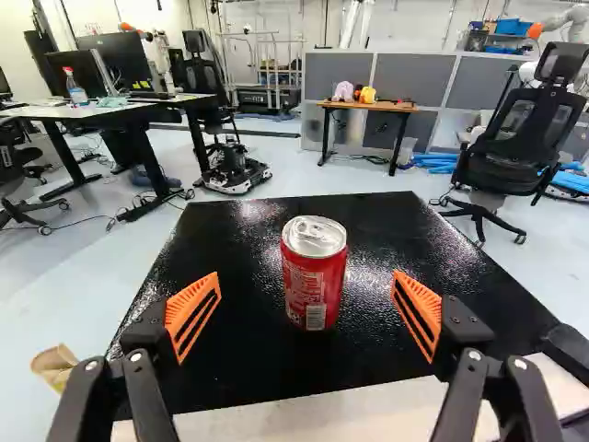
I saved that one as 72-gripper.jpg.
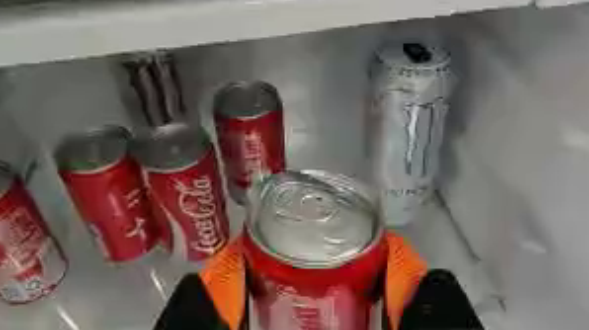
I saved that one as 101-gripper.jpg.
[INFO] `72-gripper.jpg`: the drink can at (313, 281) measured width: 5.2 cm
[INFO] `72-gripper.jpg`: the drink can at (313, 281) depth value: 17.5 cm
